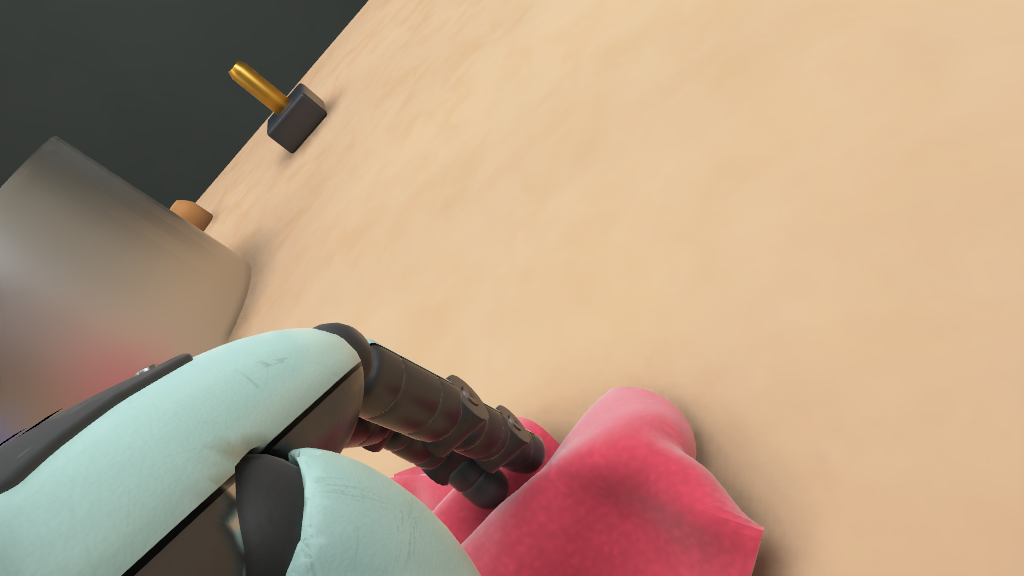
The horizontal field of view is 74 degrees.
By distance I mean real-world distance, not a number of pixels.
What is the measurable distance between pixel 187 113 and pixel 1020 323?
6.834ft

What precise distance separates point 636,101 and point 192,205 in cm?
71.3

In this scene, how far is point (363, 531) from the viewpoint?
7.4cm

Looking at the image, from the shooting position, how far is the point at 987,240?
0.151 metres

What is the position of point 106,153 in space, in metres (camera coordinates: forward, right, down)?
(1.877, -1.122, -0.372)

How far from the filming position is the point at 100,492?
0.060 metres

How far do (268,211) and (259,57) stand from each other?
4.664 feet

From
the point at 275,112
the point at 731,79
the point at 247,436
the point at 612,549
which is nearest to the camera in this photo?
the point at 247,436

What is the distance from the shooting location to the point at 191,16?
1791 mm

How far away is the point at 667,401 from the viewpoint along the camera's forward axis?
6.98 inches

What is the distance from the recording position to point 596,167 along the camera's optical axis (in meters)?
0.284

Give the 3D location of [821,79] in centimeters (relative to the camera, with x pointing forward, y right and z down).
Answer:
(21.8, 10.0, -6.7)

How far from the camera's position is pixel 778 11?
25.6 centimetres

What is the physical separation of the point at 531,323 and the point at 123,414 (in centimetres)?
18.8

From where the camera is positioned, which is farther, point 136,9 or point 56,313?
point 136,9

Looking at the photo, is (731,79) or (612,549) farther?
(731,79)

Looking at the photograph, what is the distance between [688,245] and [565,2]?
0.857 ft

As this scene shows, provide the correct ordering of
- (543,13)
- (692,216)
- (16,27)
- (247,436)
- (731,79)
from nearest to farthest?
(247,436), (692,216), (731,79), (543,13), (16,27)

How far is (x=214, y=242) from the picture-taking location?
1.879ft

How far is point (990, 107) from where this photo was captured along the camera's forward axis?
16.9 centimetres

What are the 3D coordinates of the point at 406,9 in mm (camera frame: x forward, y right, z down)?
(755, -117, -310)

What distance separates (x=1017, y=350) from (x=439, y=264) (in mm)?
243

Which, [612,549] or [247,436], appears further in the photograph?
[612,549]
